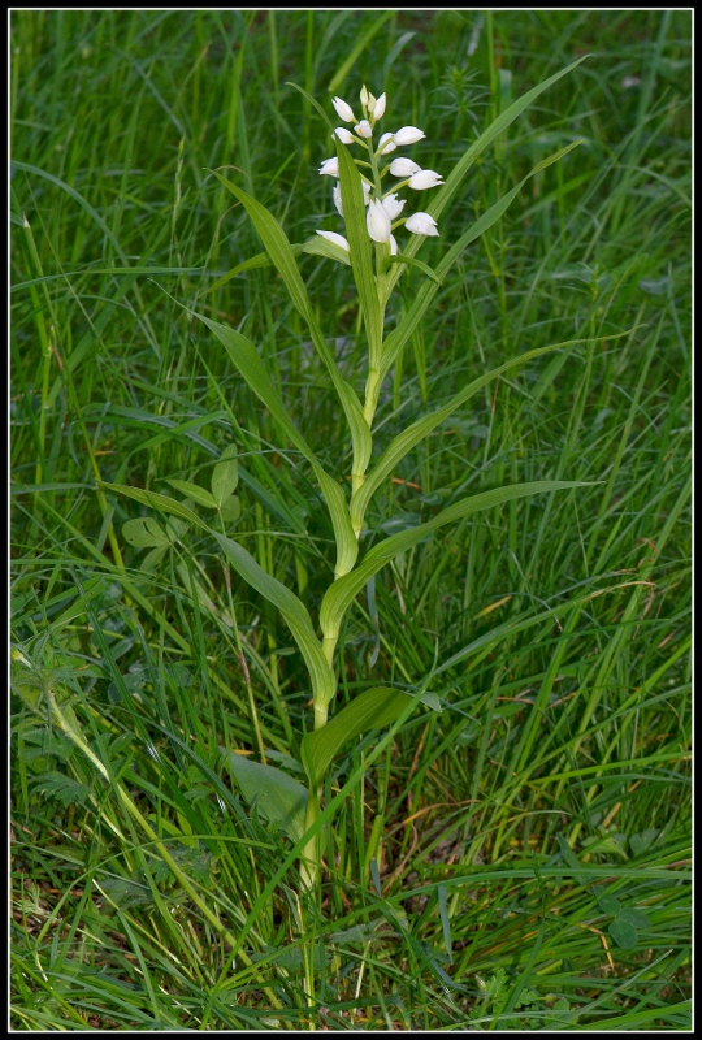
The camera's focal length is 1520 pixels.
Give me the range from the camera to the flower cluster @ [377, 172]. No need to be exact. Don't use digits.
Sixty-five centimetres
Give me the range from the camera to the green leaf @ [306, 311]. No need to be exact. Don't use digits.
Sixty-six centimetres
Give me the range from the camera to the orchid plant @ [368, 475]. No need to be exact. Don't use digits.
Sixty-seven centimetres
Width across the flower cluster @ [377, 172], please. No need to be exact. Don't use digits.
Four centimetres
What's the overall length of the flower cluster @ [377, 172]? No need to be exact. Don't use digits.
Seven centimetres
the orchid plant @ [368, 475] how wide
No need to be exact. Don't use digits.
Twenty centimetres
